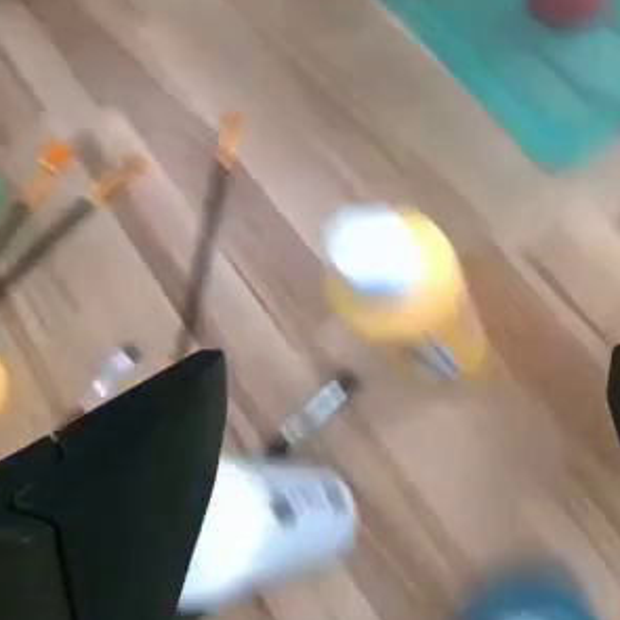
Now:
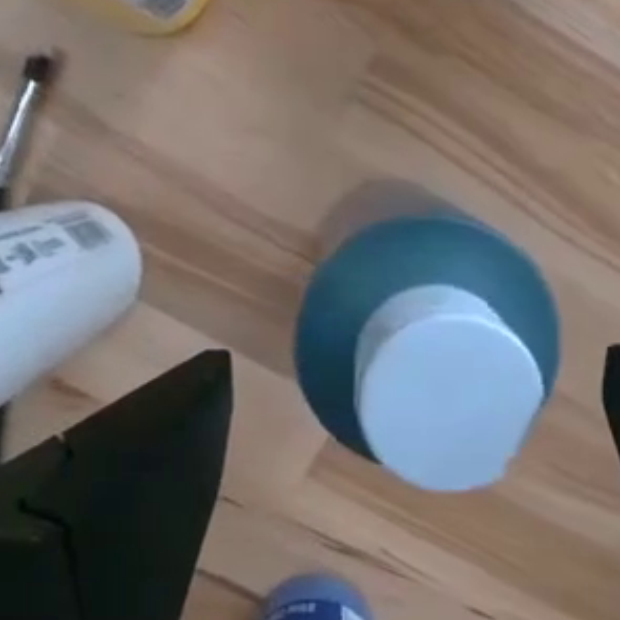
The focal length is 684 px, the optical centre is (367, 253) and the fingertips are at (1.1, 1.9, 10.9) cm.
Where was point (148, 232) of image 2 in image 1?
[369, 519]
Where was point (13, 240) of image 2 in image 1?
[304, 489]
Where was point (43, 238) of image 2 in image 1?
[315, 494]
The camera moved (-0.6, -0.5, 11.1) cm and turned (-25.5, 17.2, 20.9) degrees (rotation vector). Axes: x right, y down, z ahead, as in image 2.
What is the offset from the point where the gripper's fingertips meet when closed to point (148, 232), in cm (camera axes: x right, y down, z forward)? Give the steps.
Match in image 1: (369, 519)
Lens distortion: small
Without the rotation = (369, 519) rotated by (25.5, -17.2, -20.9) degrees = (204, 229)
Shift in x = 204 − 148 = 56 px
Pixels from centre = 204 − 367 = -163 px
Depth = (focal length × move right − pixels from centre × move ahead) ÷ shift = (684 × (-0.6) − (-163) × 11.1) ÷ 56 = (-410.4 − (-1809.3)) ÷ 56 = 1398.9 ÷ 56 = 25.0 cm
Right of the camera = (x − centre x) × depth ÷ focal length = (148 − 367) × 25.0 ÷ 684 = -8.0 cm
Down from the camera = (y − centre y) × depth ÷ focal length = (232 − 253) × 25.0 ÷ 684 = -0.8 cm
Offset = (right, down, depth) − fingertips = (-8.0, -0.8, 25.0) − (1.1, 1.9, 10.9) = (-9.1, -2.7, 14.1) cm
Between the fingers? no
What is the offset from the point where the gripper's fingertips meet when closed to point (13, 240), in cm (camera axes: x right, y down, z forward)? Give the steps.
Match in image 1: (304, 489)
Lens distortion: small
Without the rotation = (304, 489) rotated by (25.5, -17.2, -20.9) degrees = (132, 229)
Shift in x = 132 − 13 = 119 px
Pixels from centre = 132 − 367 = -235 px
Depth = (focal length × move right − pixels from centre × move ahead) ÷ shift = (684 × (-0.6) − (-235) × 11.1) ÷ 119 = (-410.4 − (-2608.5)) ÷ 119 = 2198.1 ÷ 119 = 18.5 cm
Right of the camera = (x − centre x) × depth ÷ focal length = (13 − 367) × 18.5 ÷ 684 = -9.6 cm
Down from the camera = (y − centre y) × depth ÷ focal length = (240 − 253) × 18.5 ÷ 684 = -0.4 cm
Offset = (right, down, depth) − fingertips = (-9.6, -0.4, 18.5) − (1.1, 1.9, 10.9) = (-10.7, -2.3, 7.6) cm
Between the fingers? no
